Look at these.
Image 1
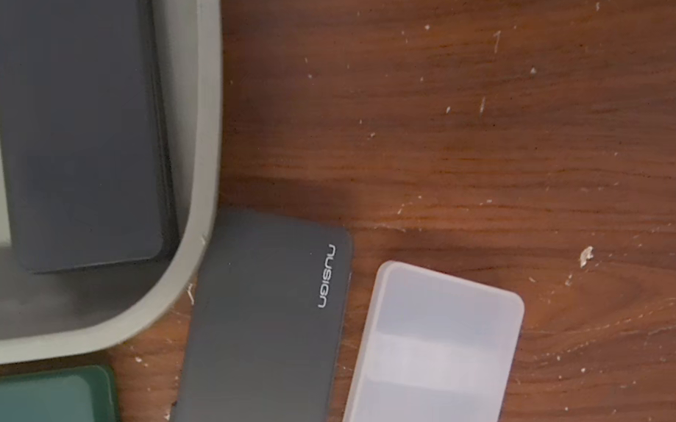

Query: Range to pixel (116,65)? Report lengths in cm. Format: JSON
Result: {"answer_cm": 22.5}
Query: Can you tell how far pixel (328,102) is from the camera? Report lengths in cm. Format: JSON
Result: {"answer_cm": 26.7}
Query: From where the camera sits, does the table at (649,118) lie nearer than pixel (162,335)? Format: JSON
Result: {"answer": false}
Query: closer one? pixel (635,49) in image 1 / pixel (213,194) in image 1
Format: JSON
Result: {"answer": "pixel (213,194) in image 1"}
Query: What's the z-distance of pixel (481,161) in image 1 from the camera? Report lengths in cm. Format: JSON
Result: {"answer_cm": 26.9}
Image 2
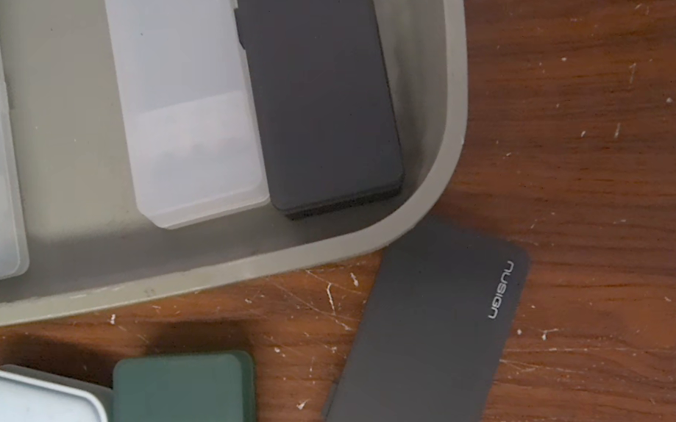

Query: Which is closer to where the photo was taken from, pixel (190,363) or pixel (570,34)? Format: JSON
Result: {"answer": "pixel (190,363)"}
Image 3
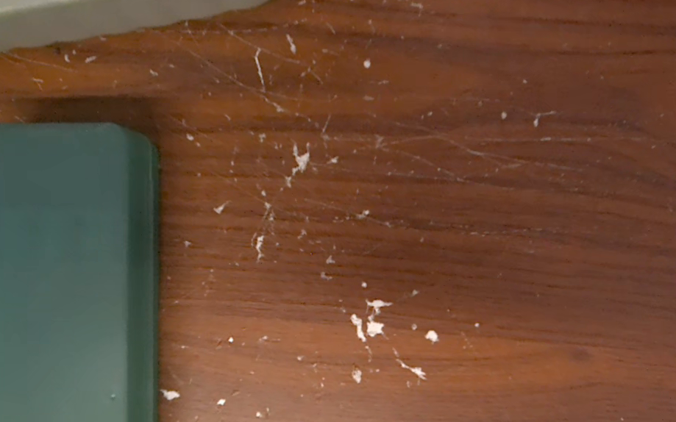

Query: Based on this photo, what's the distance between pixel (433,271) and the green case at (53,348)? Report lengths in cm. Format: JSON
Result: {"answer_cm": 15.5}
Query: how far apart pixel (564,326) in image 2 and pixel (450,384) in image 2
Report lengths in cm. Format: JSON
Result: {"answer_cm": 7.4}
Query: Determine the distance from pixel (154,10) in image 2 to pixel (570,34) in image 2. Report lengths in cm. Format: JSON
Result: {"answer_cm": 22.9}
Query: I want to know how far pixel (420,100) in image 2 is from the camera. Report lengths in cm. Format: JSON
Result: {"answer_cm": 25.1}
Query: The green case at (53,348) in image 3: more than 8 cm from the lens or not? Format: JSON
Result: {"answer": true}
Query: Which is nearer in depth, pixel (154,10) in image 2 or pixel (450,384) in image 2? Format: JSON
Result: {"answer": "pixel (450,384) in image 2"}
